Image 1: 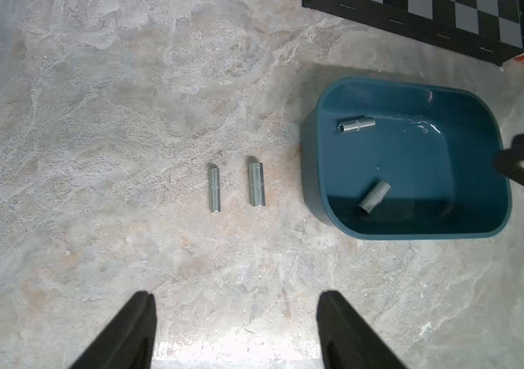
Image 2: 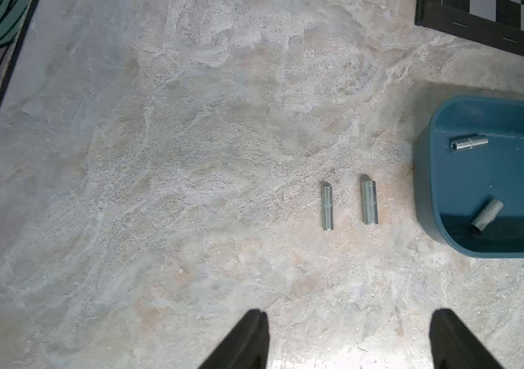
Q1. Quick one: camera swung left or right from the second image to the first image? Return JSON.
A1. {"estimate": "right"}

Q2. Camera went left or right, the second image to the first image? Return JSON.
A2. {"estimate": "right"}

